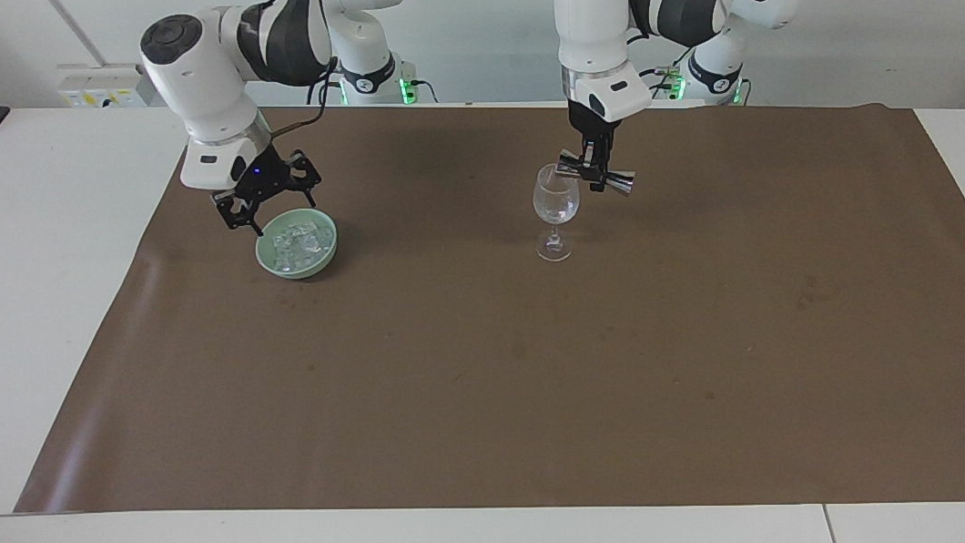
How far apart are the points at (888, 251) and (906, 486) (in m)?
0.418
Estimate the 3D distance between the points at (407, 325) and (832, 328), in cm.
71.9
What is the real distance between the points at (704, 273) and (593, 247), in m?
0.206
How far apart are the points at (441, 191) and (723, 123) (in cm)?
62.5
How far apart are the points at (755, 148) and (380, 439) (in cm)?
90.7
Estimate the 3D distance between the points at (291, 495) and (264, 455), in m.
0.074
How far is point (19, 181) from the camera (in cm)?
109.5
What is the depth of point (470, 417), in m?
0.853
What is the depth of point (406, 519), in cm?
77.2
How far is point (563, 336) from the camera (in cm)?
93.5
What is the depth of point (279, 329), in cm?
92.8
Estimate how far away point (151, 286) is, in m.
0.966
